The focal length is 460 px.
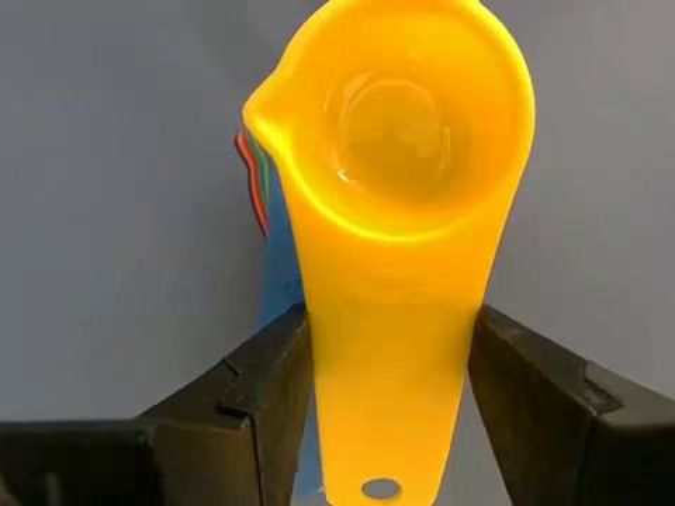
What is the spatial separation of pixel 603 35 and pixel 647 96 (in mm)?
33

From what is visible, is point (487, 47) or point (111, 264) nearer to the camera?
point (487, 47)

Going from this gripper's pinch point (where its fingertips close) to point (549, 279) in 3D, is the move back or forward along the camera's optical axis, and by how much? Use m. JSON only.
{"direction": "forward", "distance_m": 0.082}

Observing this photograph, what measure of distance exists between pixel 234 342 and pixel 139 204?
0.072 metres

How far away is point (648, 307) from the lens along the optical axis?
188 mm

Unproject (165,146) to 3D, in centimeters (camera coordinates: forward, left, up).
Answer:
(20.3, 7.5, 4.6)

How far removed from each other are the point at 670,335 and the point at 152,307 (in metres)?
0.221

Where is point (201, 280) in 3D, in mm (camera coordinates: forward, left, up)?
(199, 58, -12)

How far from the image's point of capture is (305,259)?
0.096 metres

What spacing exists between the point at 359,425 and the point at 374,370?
1.8cm

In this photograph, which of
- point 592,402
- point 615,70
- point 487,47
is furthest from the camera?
point 615,70

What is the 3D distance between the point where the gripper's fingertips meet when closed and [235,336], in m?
0.108

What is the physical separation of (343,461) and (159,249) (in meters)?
0.126

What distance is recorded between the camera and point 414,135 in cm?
9.8

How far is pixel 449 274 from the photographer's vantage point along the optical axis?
0.310 feet

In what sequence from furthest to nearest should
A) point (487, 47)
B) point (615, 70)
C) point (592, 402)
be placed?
1. point (615, 70)
2. point (487, 47)
3. point (592, 402)

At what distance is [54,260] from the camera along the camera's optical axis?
203 millimetres

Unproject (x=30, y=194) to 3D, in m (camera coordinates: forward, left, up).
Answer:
(0.205, 0.134, 0.026)

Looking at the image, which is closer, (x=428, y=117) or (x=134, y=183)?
(x=428, y=117)

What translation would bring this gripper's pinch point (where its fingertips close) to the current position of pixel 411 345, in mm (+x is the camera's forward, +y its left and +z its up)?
(-7, -1, -3)

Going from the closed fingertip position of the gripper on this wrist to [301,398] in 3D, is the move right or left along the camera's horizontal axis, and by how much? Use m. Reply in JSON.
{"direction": "left", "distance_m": 0.022}

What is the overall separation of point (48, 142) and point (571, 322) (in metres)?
0.240

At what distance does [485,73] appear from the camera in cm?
8.9

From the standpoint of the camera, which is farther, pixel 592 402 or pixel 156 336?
pixel 156 336

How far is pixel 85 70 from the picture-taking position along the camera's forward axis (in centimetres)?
20.8

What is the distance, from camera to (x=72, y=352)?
0.657 ft

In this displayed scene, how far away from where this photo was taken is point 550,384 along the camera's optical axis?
0.067 metres
